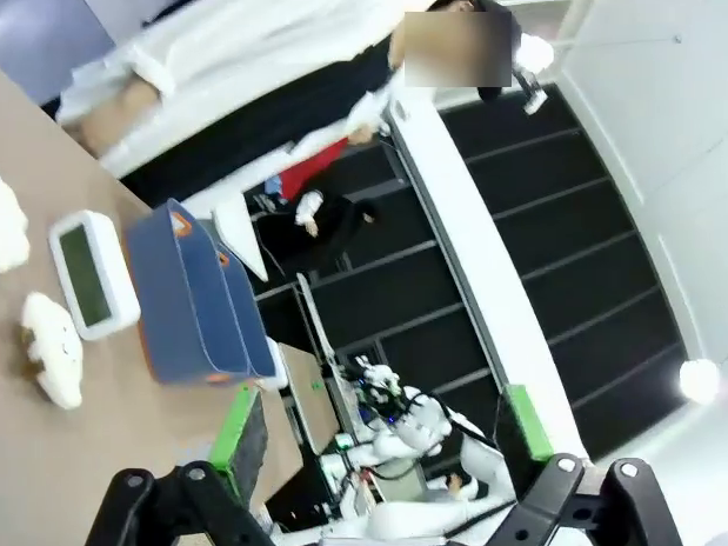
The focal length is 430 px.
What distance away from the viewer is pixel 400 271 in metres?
4.242

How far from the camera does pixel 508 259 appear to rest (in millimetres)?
4192

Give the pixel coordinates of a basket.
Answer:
(195,298)

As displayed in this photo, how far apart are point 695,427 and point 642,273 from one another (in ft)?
6.092

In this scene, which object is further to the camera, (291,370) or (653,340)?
(653,340)

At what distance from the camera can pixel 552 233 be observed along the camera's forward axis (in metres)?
4.275

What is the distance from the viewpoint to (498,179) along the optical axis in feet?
14.490

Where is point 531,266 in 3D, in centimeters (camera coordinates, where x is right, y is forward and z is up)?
(173.3, 420.5, 6.9)

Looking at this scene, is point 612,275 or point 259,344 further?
point 612,275

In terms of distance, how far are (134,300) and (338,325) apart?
3.763m

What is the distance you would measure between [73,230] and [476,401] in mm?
4043

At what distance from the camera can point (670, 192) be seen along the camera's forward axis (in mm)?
3557

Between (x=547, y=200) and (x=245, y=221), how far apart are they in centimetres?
363.5

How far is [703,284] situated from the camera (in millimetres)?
3410

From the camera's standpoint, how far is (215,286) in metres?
0.749

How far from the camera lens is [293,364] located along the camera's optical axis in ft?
7.181

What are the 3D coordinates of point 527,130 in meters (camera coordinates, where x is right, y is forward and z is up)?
(1.909, 4.555, 1.673)

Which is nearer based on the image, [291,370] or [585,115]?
[291,370]
